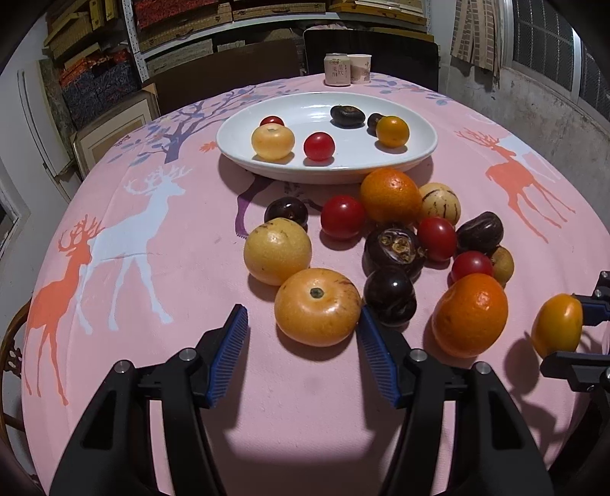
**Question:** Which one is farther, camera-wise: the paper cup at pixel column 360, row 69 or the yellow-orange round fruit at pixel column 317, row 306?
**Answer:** paper cup

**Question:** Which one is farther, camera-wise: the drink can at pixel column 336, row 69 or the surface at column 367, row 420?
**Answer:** drink can at pixel column 336, row 69

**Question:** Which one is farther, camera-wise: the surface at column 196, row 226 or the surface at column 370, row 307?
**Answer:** surface at column 196, row 226

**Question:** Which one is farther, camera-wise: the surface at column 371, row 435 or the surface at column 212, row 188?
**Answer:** surface at column 212, row 188

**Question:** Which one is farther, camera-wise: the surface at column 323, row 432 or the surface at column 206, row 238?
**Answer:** surface at column 206, row 238

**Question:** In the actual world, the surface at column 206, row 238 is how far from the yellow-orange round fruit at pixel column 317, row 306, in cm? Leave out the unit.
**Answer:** 11.9

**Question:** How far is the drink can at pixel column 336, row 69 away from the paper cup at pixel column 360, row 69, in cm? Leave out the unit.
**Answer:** 7.4

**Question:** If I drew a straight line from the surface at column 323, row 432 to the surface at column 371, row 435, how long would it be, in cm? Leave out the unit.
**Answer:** 2.4

